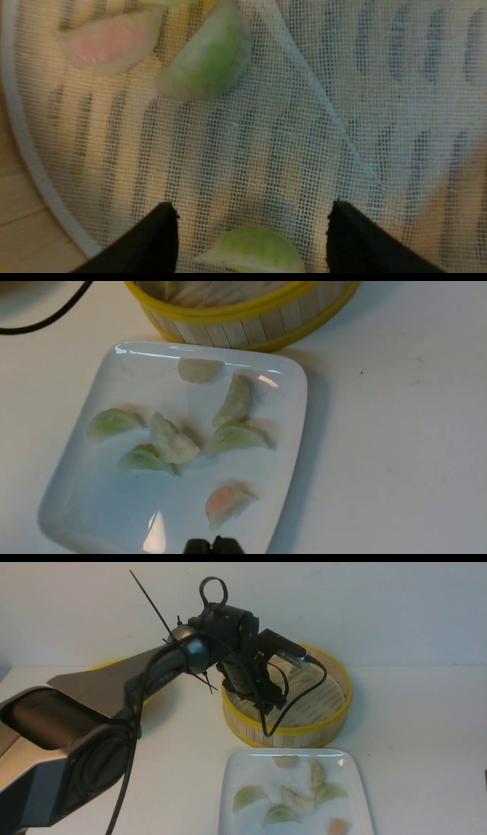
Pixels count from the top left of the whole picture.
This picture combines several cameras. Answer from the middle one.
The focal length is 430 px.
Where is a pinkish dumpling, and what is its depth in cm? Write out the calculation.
Location: (224, 502)
Opposite edges: (207, 516), (246, 487)
Apparent span = sqrt((246 - 207)^2 + (516 - 487)^2) = 49 px
Real span: about 4.4 cm
Depth = focal length * real span / apparent span = 430 * 4.4 / 49 = 38.6 cm
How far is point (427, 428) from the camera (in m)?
0.355
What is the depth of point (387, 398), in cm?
37.5
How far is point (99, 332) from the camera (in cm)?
52.9
